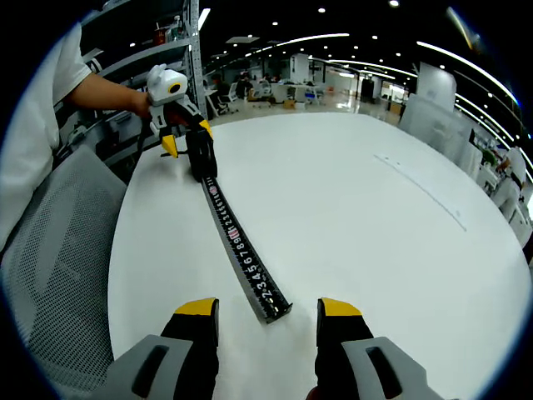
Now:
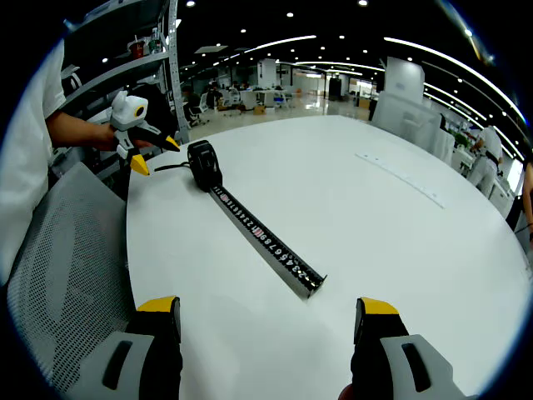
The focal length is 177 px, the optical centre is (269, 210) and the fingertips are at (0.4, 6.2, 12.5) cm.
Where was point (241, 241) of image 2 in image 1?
[217, 241]
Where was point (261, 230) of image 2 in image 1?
[237, 231]
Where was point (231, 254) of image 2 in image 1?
[201, 254]
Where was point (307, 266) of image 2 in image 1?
[274, 285]
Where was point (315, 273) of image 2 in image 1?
[281, 296]
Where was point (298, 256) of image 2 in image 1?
[267, 270]
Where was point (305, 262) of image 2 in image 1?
[273, 280]
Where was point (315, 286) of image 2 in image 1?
[277, 312]
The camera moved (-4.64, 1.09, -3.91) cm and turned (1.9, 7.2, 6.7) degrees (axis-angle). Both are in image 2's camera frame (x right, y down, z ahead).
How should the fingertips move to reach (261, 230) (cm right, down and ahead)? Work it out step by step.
Same point in image 1: (237, 231)
Lens distortion: small
Corrected for the turn = (237, 231) rotated by (-1.9, -7.2, -6.7) degrees = (216, 243)
Shift in x = 216 - 261 = -45 px
Pixels from centre = 216 - 269 = -53 px
Depth = (focal length × move right - pixels from centre × move ahead) / shift = (177 × (-4.64) - (-53) × (-3.91)) / (-45) = (-821.28 - 207.23) / (-45) = -1028.51 / (-45) = 22.9 cm
Right of the camera = (x - centre x) × depth / focal length = (261 - 269) × 22.9 / 177 = -1.0 cm
Down from the camera = (y - centre y) × depth / focal length = (230 - 210) × 22.9 / 177 = 2.6 cm
From the fingertips = (right, down, depth) - fingertips = (-1.0, 2.6, 22.9) - (0.4, 6.2, 12.5) = (-1.4, -3.6, 10.4) cm
Is that point where the fingertips would close? no
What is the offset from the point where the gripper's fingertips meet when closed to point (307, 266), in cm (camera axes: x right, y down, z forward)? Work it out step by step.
Same point in image 1: (274, 285)
Lens distortion: small
Corrected for the turn = (274, 285) rotated by (-1.9, -7.2, -6.7) degrees = (261, 292)
Shift in x = 261 - 307 = -46 px
Pixels from centre = 261 - 269 = -8 px
Depth = (focal length × move right - pixels from centre × move ahead) / shift = (177 × (-4.64) - (-8) × (-3.91)) / (-46) = (-821.28 - 31.28) / (-46) = -852.56 / (-46) = 18.5 cm
Right of the camera ≈ 4.2 cm
Down from the camera ≈ 6.1 cm
From the fingertips = (right, down, depth) - fingertips = (4.2, 6.1, 18.5) - (0.4, 6.2, 12.5) = (3.8, -0.1, 6.0) cm
Is that point where the fingertips would close? no
